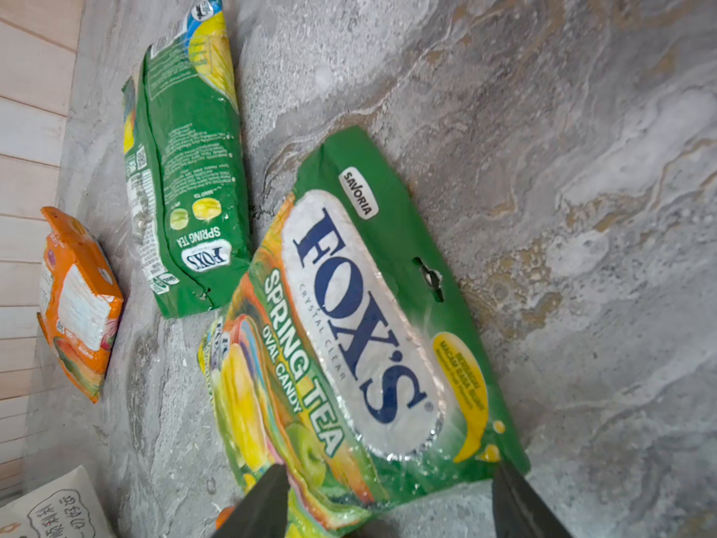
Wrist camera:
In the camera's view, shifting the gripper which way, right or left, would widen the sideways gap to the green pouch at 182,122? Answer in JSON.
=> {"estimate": "right"}
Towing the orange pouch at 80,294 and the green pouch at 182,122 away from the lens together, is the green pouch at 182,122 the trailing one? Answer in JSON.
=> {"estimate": "yes"}
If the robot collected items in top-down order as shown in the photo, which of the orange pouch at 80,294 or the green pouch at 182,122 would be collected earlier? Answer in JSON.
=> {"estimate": "the green pouch"}
